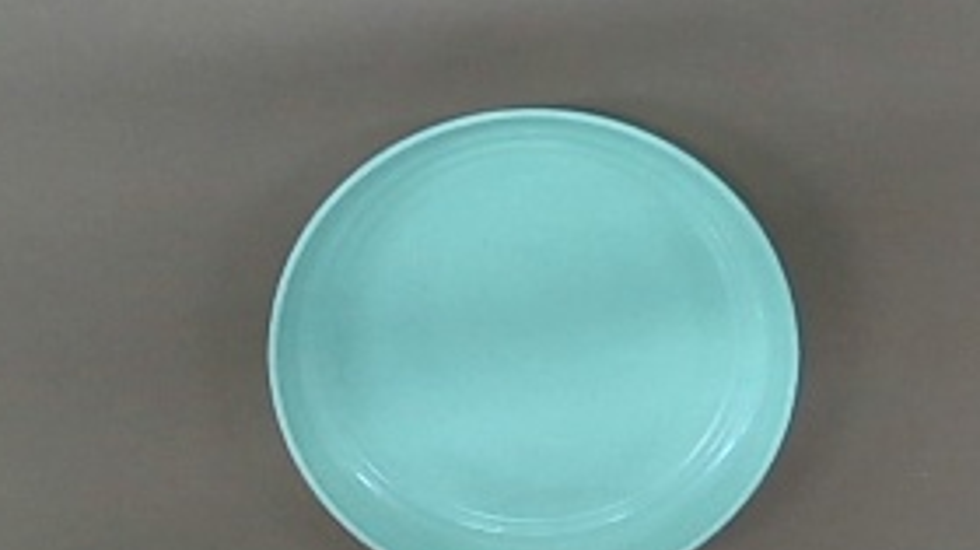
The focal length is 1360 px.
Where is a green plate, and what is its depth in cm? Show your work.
Position in the image: (533, 317)
Edge pixels: (271, 353), (796, 353)
Size in the image = 796 - 271 = 525 px
Actual size ≈ 19.6 cm
Depth = focal length × actual size / size in the image = 1360 × 19.6 / 525 = 50.8 cm
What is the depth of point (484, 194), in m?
0.506
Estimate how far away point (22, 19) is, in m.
0.489
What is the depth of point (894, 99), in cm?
50.7
